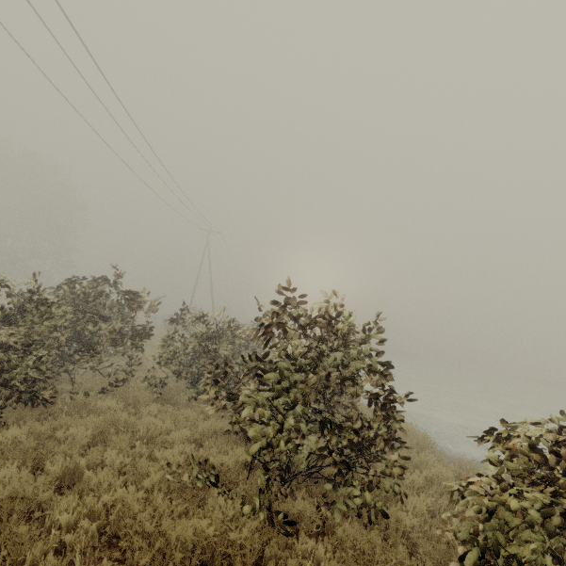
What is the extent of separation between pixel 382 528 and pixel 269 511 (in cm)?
232

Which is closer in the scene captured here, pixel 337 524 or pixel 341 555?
pixel 341 555

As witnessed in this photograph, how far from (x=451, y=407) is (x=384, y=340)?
18.2 meters

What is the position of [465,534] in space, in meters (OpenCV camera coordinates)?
(1.61, 2.22, 2.60)

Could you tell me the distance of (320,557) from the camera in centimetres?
403

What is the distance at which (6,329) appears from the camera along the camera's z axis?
5747mm

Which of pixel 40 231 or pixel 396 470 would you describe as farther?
pixel 40 231

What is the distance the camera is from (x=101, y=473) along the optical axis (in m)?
4.60

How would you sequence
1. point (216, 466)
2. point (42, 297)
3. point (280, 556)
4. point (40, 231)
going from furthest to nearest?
1. point (40, 231)
2. point (42, 297)
3. point (216, 466)
4. point (280, 556)

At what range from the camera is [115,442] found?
224 inches

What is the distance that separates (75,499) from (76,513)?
1.17 feet

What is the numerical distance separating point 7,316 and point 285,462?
6494mm

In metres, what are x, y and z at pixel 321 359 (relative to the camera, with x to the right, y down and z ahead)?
(0.62, 1.22, 4.74)

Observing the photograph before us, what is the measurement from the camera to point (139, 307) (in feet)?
29.6

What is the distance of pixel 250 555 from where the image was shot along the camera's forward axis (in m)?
3.89

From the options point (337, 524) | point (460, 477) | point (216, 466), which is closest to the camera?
point (337, 524)

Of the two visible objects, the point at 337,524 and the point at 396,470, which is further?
the point at 337,524
